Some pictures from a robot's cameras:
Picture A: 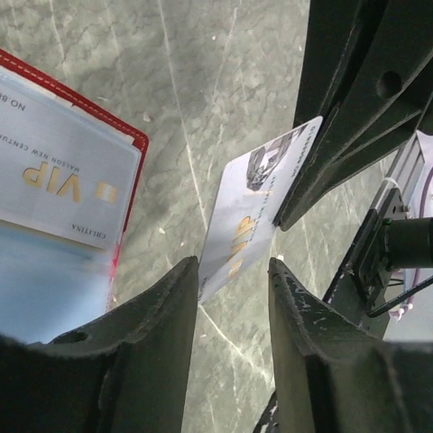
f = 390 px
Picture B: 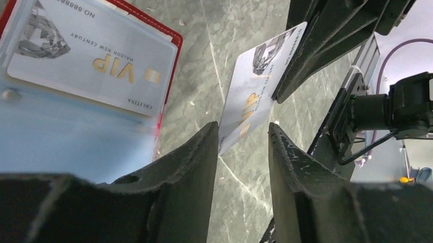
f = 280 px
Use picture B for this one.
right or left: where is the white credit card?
left

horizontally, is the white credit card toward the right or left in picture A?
left

